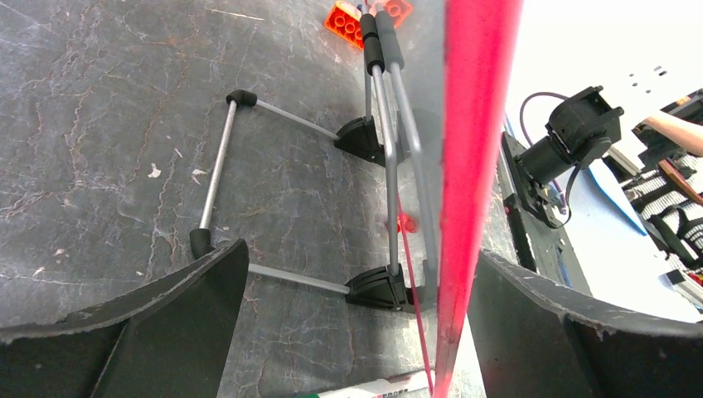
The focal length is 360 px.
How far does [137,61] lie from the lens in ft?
0.816

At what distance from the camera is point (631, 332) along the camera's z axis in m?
0.055

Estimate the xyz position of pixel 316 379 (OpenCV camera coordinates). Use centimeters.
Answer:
(-2.2, 9.7, 19.4)

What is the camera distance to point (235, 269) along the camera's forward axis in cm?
13.2

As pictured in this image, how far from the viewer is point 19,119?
0.181 metres

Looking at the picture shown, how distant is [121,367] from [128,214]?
141 mm

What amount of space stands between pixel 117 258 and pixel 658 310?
2.525 ft

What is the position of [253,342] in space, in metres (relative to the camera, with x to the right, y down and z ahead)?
(-0.054, 0.074, 0.186)

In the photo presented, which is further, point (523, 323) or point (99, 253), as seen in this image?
point (99, 253)

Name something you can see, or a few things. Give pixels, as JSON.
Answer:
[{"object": "wire stand", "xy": [385, 166]}]

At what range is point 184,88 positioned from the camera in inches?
10.25

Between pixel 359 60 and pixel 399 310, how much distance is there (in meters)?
0.344

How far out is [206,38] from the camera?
1.019 feet

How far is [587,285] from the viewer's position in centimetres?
47.8

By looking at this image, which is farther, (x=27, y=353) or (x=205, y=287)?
(x=205, y=287)

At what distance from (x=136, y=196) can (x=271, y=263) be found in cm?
8.3

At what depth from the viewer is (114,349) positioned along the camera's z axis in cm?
6.7

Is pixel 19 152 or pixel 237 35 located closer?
pixel 19 152
